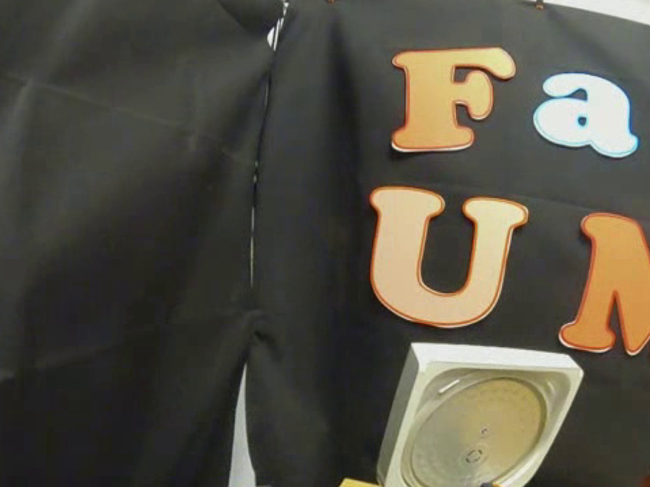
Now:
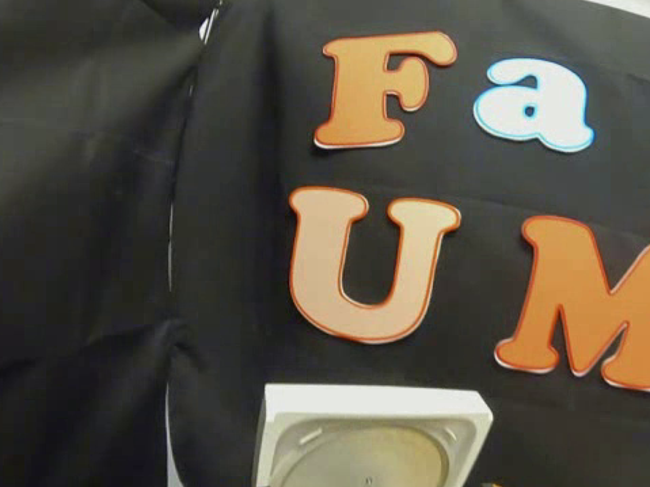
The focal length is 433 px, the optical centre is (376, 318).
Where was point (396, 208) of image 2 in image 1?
[470, 205]
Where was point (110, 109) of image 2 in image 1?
[202, 108]
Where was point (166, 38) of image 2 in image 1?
[243, 44]
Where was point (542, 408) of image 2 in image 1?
[600, 385]
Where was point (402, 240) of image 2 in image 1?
[476, 235]
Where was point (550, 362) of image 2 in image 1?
[607, 343]
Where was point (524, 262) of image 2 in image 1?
[583, 254]
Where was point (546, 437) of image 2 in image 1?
[604, 411]
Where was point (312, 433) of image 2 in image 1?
[452, 382]
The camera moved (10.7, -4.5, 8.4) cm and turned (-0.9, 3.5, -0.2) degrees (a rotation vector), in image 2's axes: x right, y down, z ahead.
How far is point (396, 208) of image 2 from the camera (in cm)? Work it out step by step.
Same point in image 1: (470, 205)
Lens distortion: too large to triangulate
Depth by eye ≈ 80.7 cm
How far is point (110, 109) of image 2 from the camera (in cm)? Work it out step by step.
Same point in image 1: (202, 108)
Lens distortion: too large to triangulate
Depth by eye ≈ 60.9 cm
